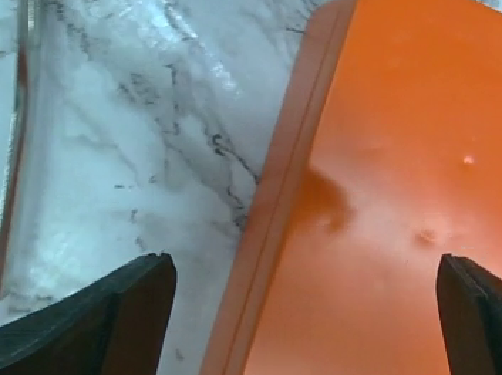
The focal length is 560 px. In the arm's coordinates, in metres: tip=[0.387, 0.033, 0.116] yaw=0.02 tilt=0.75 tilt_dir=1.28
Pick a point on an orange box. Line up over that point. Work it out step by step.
Orange box: pixel (445, 128)
Going straight down, the gripper lands at: (277, 238)
Gap right in the picture ~ 0.056 m
Gap up in the picture ~ 0.035 m
Picture right, in the arm's axes = (cos(yaw), sin(yaw)) = (cos(0.02), sin(0.02)) = (1.000, 0.020)
Picture up, in the arm's axes = (-sin(yaw), cos(yaw)) = (-0.020, 1.000)
Move = gap right * picture right + gap up * picture up = 0.056 * (1.000, 0.020) + 0.035 * (-0.020, 1.000) = (0.055, 0.036) m
Target = tip + move = (0.387, 0.033) + (0.055, 0.036) = (0.442, 0.069) m
Length of the move = sqrt(0.055**2 + 0.036**2) = 0.066 m
Already lined up (within 0.02 m)? 0.066 >= 0.02, so no
